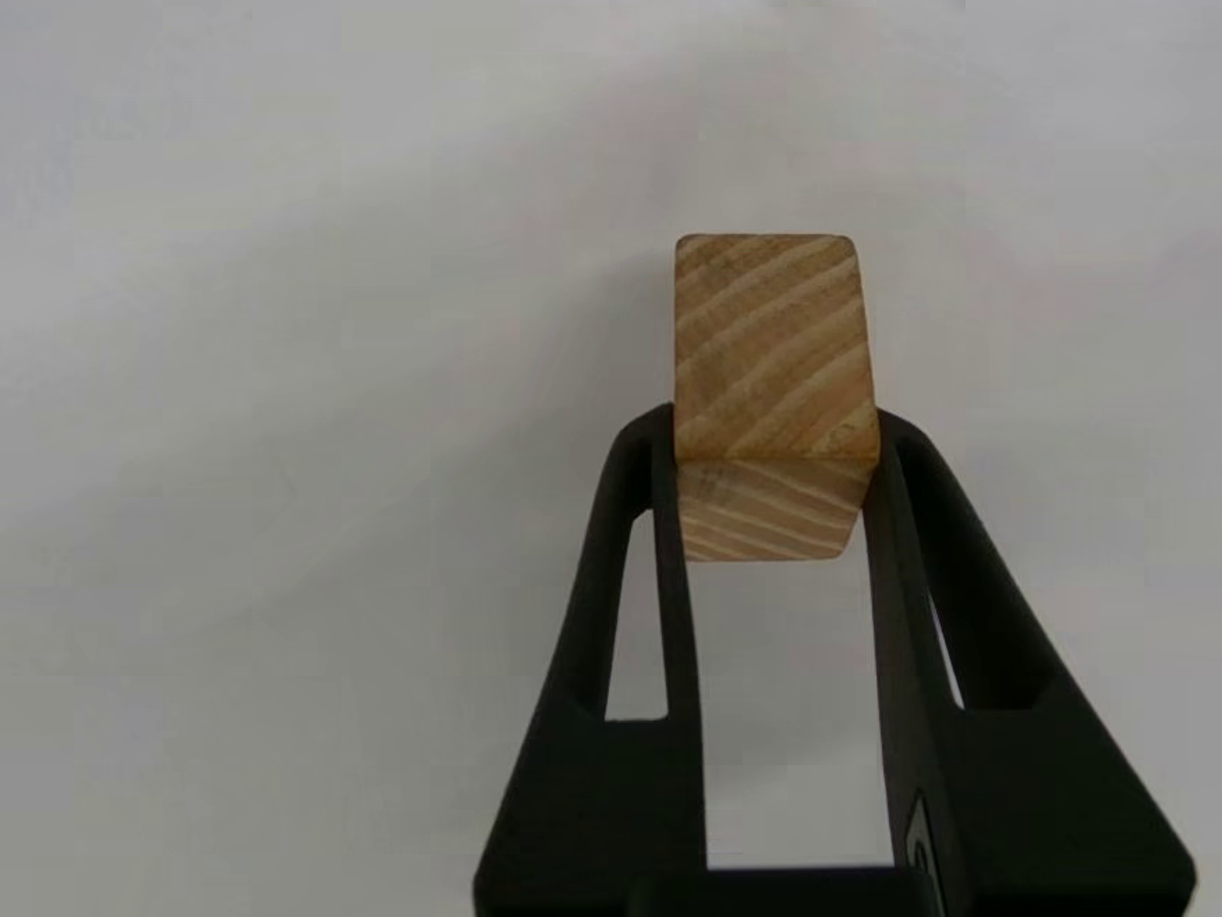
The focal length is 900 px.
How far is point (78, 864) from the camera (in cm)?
19.3
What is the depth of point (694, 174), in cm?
15.4
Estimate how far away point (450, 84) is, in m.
0.148
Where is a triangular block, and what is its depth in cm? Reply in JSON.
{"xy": [775, 346], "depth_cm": 12.0}
